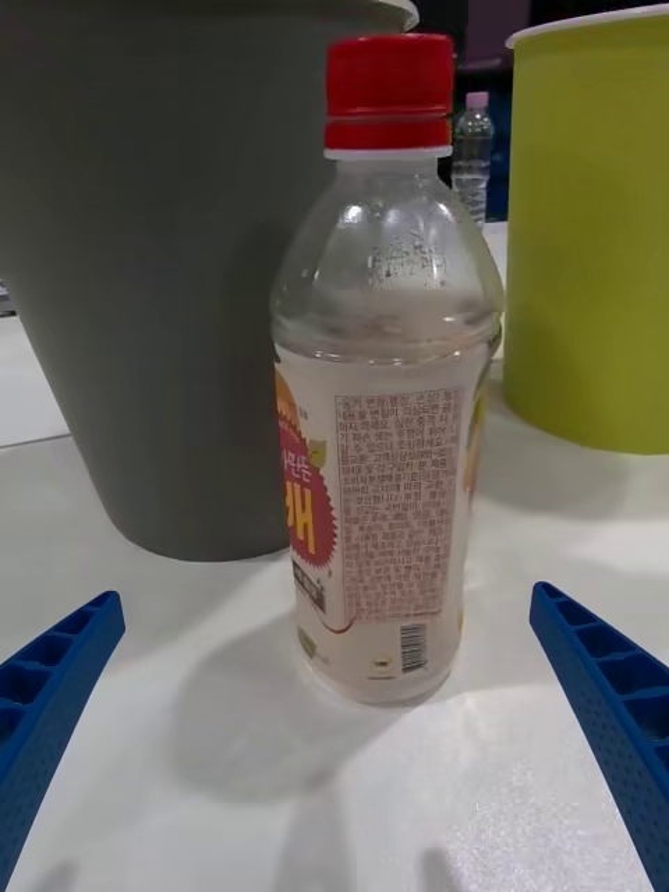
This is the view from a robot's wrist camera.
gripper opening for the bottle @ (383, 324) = 5.9 cm
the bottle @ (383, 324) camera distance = 13.5 cm
